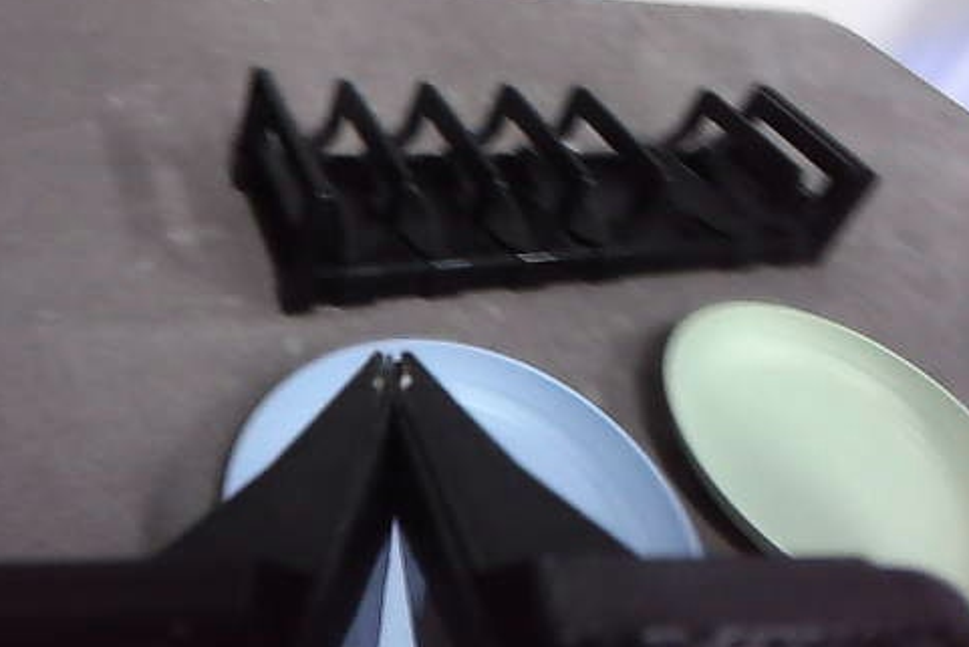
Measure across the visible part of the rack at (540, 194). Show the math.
Actual size ≈ 40.4 cm
Edges: (239, 190), (853, 209)
Size in pixels = sqrt((853 - 239)^2 + (209 - 190)^2) = 614 px
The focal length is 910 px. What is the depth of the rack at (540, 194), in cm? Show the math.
Depth = focal length * actual size / size in pixels = 910 * 40.4 / 614 = 59.9 cm
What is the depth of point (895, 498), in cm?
47.4
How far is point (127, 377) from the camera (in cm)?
40.6
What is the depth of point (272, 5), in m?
0.737
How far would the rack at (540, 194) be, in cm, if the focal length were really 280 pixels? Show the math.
Depth = focal length * actual size / size in pixels = 280 * 40.4 / 614 = 18.4 cm
